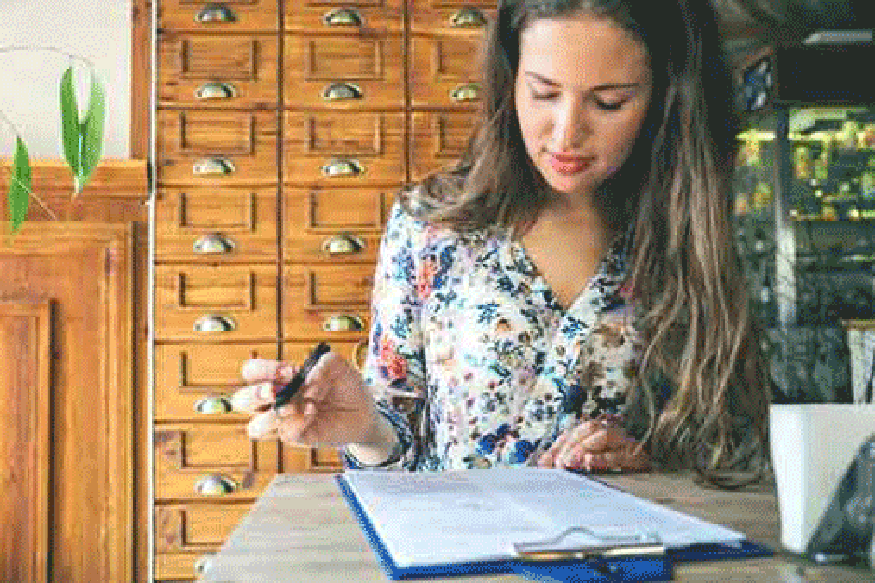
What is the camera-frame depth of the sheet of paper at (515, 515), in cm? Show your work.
Opposite edges: (378, 543), (745, 535)
Real size across the line of sight ≈ 25.4 cm
Apparent size = sqrt((745 - 378)^2 + (543 - 535)^2) = 367 px
Focal length ≈ 1000 px
Depth = focal length * real size / apparent size = 1000 * 25.4 / 367 = 69.2 cm
